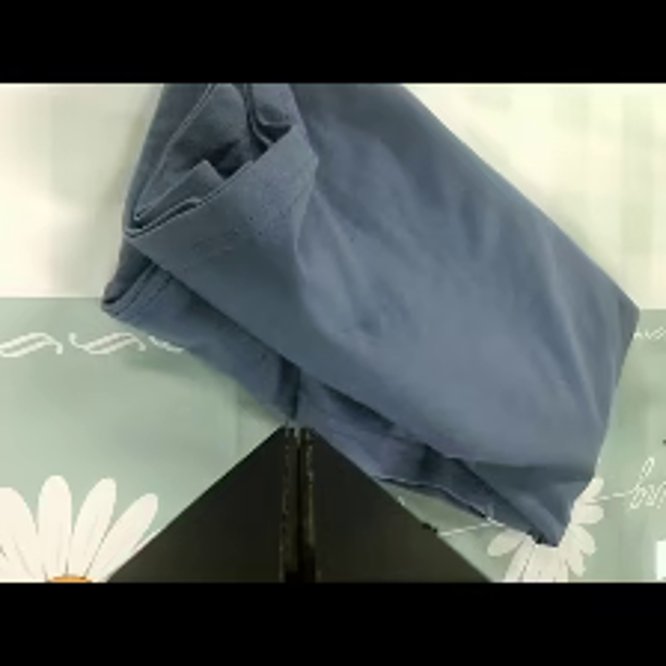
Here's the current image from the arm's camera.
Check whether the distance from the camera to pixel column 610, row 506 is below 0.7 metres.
yes
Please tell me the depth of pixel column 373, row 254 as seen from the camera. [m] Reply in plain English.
Pixel column 373, row 254 is at a depth of 0.360 metres.
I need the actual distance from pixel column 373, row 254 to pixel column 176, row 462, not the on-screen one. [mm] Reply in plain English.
Between pixel column 373, row 254 and pixel column 176, row 462, the distance is 140 millimetres.
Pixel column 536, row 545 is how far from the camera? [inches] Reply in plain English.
The depth of pixel column 536, row 545 is 18.0 inches.
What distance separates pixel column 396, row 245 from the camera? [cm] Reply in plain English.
The distance between the lens and pixel column 396, row 245 is 36.9 centimetres.
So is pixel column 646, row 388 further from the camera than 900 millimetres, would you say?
no
